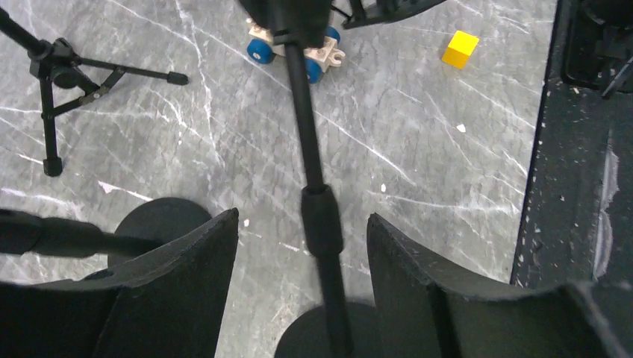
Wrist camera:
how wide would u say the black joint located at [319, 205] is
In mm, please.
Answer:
21 millimetres
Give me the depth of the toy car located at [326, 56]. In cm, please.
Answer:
34.3 centimetres
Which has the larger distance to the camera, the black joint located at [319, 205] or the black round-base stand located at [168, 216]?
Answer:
the black round-base stand
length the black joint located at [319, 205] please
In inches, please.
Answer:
1.5 inches
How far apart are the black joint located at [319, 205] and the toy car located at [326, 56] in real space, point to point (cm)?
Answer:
21.8 centimetres
